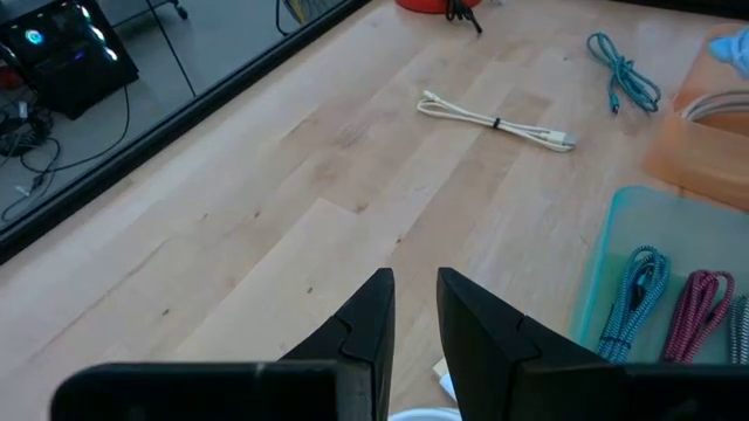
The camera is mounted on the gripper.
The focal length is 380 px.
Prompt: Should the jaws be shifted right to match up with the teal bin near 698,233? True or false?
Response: True.

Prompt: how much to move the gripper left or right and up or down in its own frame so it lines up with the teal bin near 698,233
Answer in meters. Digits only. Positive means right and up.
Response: [0.257, -0.066]

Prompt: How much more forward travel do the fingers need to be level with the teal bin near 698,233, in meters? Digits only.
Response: 0.193

